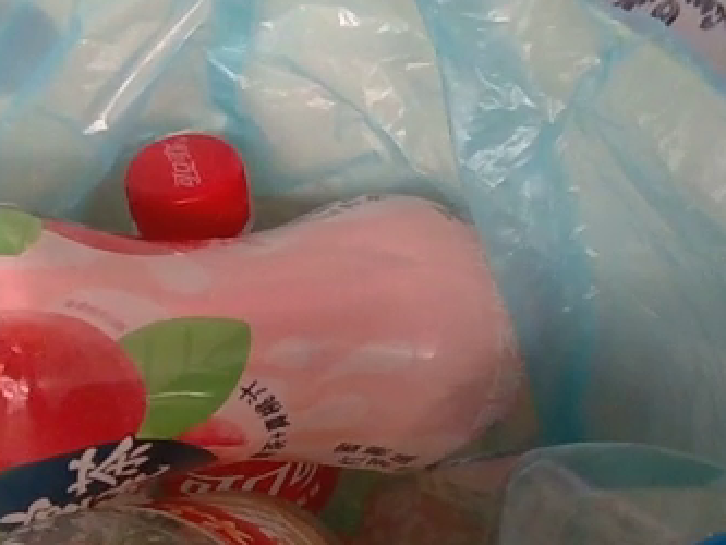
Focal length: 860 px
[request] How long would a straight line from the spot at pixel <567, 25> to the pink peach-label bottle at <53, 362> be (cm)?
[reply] ~11.4 centimetres
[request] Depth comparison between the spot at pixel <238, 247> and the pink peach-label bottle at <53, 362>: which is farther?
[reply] My answer is the spot at pixel <238, 247>.
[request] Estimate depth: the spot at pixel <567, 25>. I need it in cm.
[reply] I'd say 17.0 centimetres.
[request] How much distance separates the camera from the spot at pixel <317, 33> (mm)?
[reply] Estimated at 203 millimetres.
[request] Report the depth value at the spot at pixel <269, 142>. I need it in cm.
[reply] Looks like 21.9 centimetres.
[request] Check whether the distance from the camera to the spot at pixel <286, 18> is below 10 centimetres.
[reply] no
